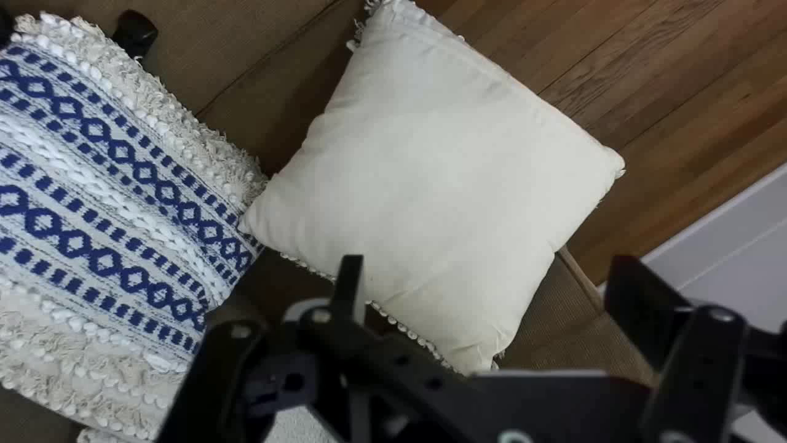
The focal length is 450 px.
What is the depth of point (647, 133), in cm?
133.2
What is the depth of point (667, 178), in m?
1.388
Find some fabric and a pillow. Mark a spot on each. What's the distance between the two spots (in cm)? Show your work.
Fabric: at (130, 188), depth ≈ 65.2 cm
Pillow: at (444, 179), depth ≈ 63.0 cm
Difference in the image plane ≈ 45.2 cm
Depth difference = 65.2 − 63.0 = 2.2 cm
Distance = √(difference in the image plane² + depth difference²) = √(45.2² + 2.2²) = 45.3 cm
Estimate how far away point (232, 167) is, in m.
0.743
